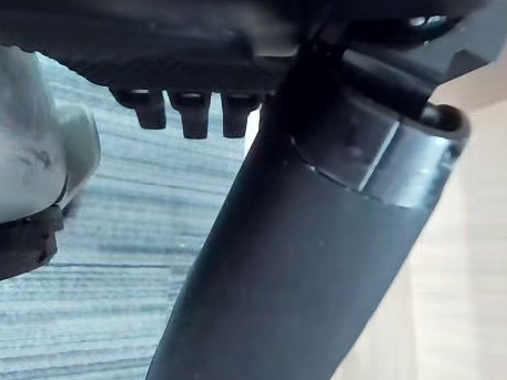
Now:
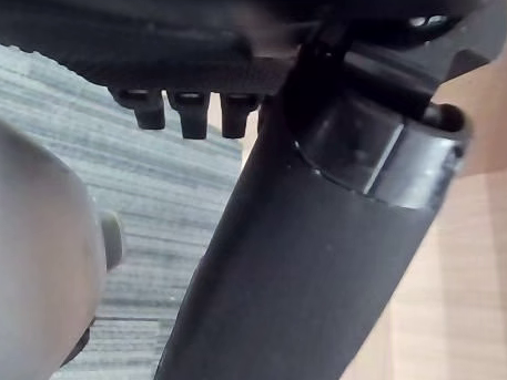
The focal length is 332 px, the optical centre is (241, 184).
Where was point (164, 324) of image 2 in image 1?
[176, 270]
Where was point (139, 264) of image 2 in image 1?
[145, 211]
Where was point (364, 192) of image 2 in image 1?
moved
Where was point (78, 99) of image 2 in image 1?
hidden
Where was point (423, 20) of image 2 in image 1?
on the gripper
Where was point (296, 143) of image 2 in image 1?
on the gripper
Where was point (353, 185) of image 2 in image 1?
moved
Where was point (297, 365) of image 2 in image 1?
moved
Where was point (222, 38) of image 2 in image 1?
on the gripper
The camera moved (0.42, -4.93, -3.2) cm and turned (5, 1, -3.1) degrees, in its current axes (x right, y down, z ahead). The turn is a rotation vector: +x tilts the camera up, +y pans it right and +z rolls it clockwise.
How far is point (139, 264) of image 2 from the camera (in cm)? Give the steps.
Same point in image 1: (145, 211)
Lens distortion: small
With the camera's turn undone = (145, 211) rotated by (-5, -1, 3.1) degrees = (136, 235)
Disparity in y = 235 − 264 = -29 px
Pixels from centre = 235 − 184 = 51 px
Depth = (focal length × move down − pixels from centre × move ahead) ÷ disparity = (332 × (-4.93) − 51 × (-3.2)) ÷ (-29) = (-1636.76 − (-163.2)) ÷ (-29) = -1473.56 ÷ (-29) = 50.8 cm
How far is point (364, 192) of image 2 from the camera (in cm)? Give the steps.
Same point in image 1: it moved, so can't triangulate
Estimated depth ≈ 4.8 cm
